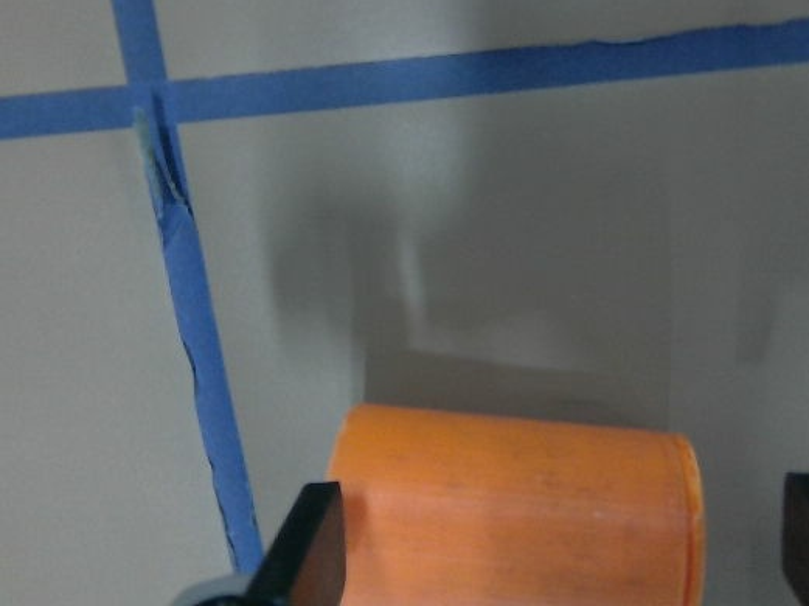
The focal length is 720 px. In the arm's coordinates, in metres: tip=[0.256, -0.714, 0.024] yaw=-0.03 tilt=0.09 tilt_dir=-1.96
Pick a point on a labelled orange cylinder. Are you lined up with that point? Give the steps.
Labelled orange cylinder: at (474, 511)
Where the gripper would land: (557, 494)
Offset right in the image ≈ -0.018 m
Offset up in the image ≈ 0.001 m
Image right, in the arm's axes = (cos(yaw), sin(yaw)) = (cos(-0.03), sin(-0.03)) = (1.000, -0.030)
Image up, in the arm's axes = (-sin(yaw), cos(yaw)) = (0.030, 1.000)
Move = offset right × image right + offset up × image up = -0.018 × (1.000, -0.030) + 0.001 × (0.030, 1.000) = (-0.018, 0.002) m
Target = tip + move = (0.256, -0.714) + (-0.018, 0.002) = (0.238, -0.712) m
Length of the move = √((-0.018)² + 0.002²) = 0.018 m
Lined up (within 0.02 m)? 0.018 < 0.02, so yes
